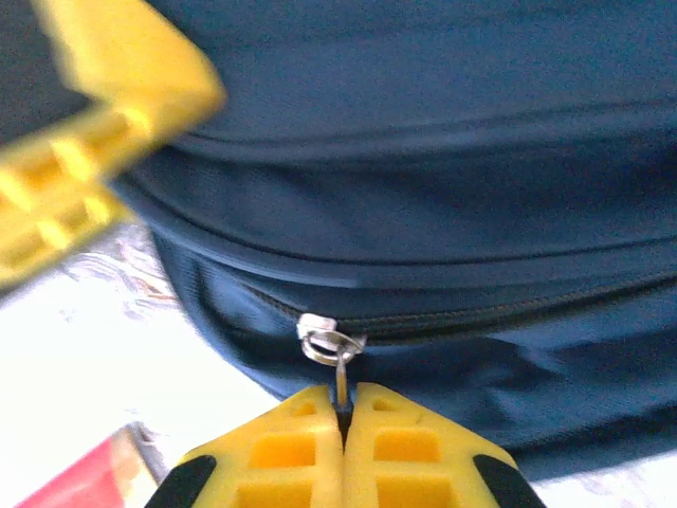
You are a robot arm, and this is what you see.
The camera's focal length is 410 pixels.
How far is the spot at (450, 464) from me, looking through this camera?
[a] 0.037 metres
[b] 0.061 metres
[b]
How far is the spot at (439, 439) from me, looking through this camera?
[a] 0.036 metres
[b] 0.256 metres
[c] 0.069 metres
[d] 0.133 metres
[c]
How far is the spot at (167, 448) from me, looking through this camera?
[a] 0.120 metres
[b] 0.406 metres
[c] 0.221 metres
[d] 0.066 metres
[c]
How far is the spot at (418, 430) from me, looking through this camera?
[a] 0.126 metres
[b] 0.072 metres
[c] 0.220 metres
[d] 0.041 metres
[b]
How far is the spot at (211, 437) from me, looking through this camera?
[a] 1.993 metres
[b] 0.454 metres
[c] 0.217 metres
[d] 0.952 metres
[c]
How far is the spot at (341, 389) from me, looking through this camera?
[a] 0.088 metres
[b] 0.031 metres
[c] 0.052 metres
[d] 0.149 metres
[a]
